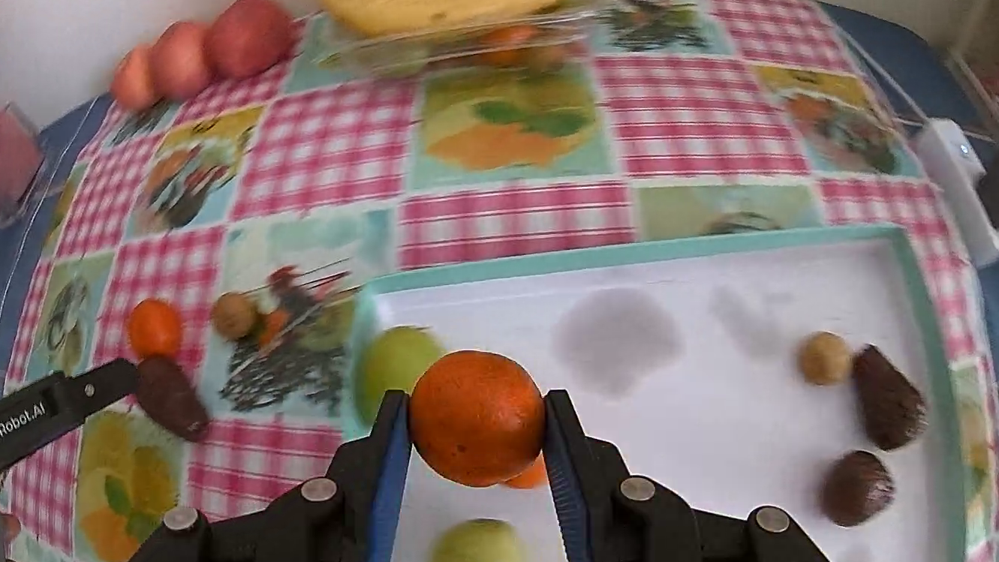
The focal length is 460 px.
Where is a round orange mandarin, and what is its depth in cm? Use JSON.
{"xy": [478, 419], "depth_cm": 10.5}
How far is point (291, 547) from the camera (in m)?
0.06
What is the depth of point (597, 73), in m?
0.28
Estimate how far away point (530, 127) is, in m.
0.26
